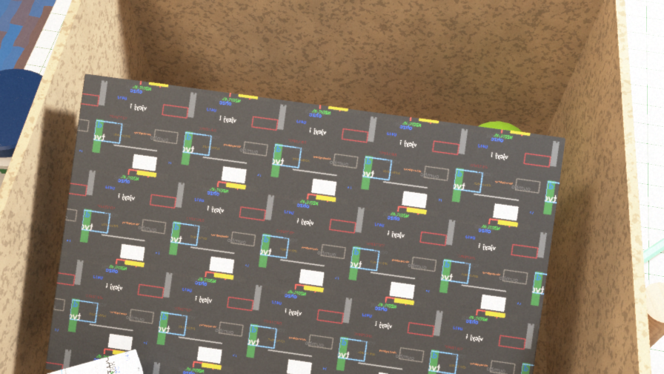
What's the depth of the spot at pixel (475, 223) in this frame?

0.530 m

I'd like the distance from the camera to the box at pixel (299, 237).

0.534 m

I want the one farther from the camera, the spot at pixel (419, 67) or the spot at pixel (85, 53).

The spot at pixel (419, 67)

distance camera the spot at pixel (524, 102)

0.758 m

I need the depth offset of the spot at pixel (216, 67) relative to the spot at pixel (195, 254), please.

0.236 m

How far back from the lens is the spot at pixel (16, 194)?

0.524 m

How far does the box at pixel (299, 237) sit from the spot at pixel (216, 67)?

0.292 m

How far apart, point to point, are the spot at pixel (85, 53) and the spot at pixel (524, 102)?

0.390 m

